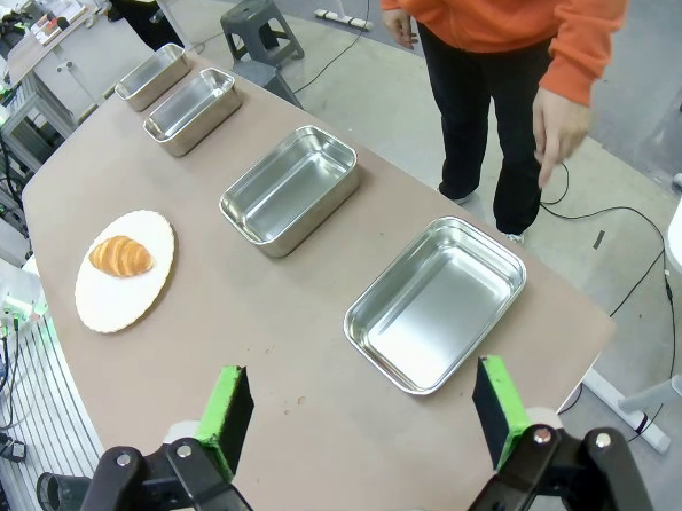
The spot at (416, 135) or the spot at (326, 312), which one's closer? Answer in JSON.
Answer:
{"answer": "spot at (326, 312)"}
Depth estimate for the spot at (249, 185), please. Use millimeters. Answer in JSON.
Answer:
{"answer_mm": 586}
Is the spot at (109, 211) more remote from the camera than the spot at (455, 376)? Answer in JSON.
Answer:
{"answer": true}
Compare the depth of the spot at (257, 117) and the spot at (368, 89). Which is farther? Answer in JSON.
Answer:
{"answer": "spot at (368, 89)"}
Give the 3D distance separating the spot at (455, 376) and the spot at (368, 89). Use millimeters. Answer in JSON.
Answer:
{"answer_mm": 1915}
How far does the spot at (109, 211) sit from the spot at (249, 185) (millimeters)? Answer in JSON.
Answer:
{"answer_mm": 345}
